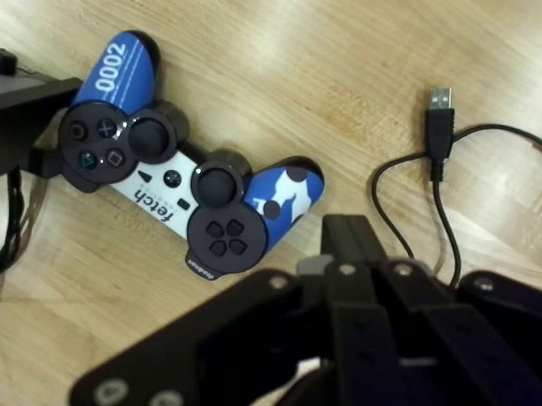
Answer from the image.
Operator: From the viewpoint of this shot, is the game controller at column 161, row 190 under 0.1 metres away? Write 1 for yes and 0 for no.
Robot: 0
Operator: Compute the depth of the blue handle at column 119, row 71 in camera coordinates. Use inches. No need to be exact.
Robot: 10 inches
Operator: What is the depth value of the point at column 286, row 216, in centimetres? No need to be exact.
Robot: 28 centimetres
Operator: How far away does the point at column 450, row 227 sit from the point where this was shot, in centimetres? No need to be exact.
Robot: 31 centimetres
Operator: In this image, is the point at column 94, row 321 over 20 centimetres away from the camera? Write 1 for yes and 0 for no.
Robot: 1
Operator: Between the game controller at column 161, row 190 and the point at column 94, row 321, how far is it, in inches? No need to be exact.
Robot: 5 inches
